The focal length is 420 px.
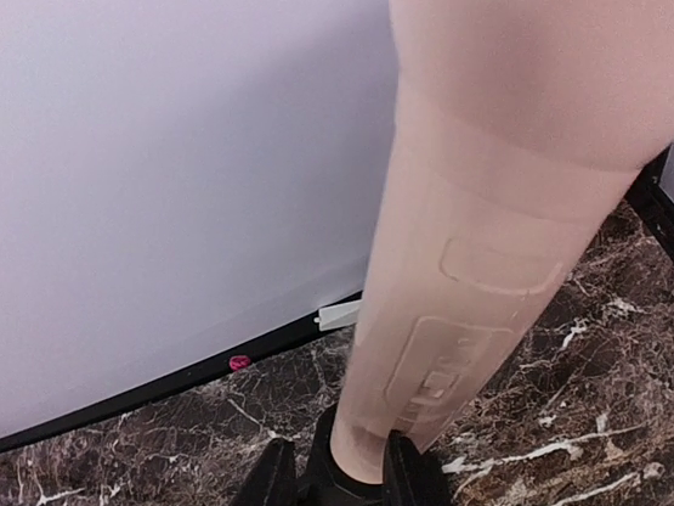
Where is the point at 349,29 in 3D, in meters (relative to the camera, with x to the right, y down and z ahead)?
(0.006, -0.117, 0.198)

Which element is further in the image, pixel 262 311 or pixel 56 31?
pixel 262 311

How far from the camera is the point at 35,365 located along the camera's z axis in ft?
1.171

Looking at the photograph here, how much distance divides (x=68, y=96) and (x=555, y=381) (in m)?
0.365

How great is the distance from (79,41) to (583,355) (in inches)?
14.90

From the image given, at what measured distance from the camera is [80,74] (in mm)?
174

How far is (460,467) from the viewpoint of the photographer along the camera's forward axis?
267 millimetres

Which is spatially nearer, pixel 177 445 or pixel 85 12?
pixel 85 12

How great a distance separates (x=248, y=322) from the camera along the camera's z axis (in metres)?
0.384

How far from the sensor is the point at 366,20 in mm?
196

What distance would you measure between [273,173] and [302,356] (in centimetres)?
17.6

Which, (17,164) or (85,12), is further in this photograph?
(17,164)

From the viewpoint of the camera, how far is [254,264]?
12.72 inches

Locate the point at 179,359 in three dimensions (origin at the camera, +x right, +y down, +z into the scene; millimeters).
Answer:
(-165, 111, 405)

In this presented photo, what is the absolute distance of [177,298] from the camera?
13.05 inches

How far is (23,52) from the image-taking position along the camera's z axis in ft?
0.501

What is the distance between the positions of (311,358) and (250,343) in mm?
78

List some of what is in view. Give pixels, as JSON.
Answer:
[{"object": "beige microphone", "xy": [471, 257]}]
